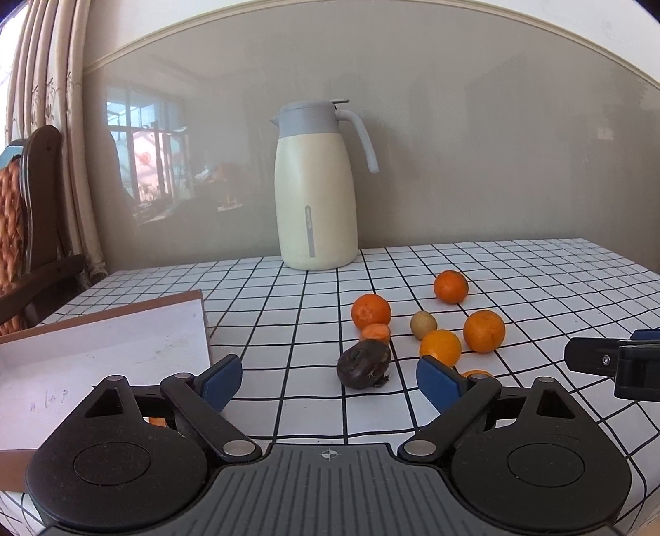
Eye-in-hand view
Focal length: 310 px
When the black grid is moved to the small tan fruit @ [423, 323], does it go right or left in the photo?
right

Suppose the black grid doesn't move. Would the dark wrinkled fruit @ [363, 365] have to travel farther from the camera or closer to the camera to reach it?
farther

is the dark wrinkled fruit @ [363, 365] less than 4 inches across
yes

